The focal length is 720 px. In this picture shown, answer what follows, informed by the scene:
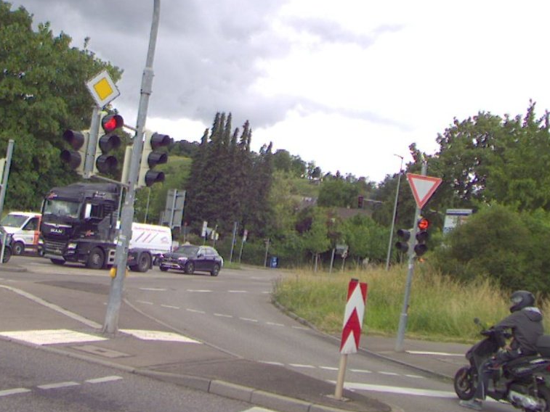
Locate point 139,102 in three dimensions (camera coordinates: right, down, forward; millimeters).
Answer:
(-2106, -1535, 11002)

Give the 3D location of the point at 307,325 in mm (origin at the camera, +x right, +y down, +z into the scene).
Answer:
(846, 3154, 19716)

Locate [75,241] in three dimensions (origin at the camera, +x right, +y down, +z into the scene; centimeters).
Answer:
(-863, 147, 3009)

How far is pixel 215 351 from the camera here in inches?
420

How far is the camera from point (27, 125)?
53.3 m

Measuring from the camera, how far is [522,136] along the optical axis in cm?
3682

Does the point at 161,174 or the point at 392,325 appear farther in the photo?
the point at 392,325

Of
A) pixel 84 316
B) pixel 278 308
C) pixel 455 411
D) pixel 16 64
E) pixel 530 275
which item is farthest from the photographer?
pixel 16 64

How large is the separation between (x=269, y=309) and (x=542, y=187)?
54.3 feet

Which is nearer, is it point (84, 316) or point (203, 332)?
point (84, 316)

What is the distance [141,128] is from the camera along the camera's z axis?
11063 mm

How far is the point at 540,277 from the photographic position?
25.8m

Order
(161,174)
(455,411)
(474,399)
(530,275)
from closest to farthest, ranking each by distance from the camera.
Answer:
(455,411), (474,399), (161,174), (530,275)

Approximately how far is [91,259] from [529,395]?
24115 millimetres

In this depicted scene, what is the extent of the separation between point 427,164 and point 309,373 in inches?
1442

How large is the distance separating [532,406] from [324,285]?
53.3 ft

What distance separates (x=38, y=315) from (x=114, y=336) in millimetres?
1981

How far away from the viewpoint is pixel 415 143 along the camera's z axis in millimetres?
44753

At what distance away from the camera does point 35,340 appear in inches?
360

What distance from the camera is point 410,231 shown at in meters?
47.5

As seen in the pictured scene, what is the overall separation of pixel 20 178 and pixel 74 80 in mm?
9359

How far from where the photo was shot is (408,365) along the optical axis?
15118 mm
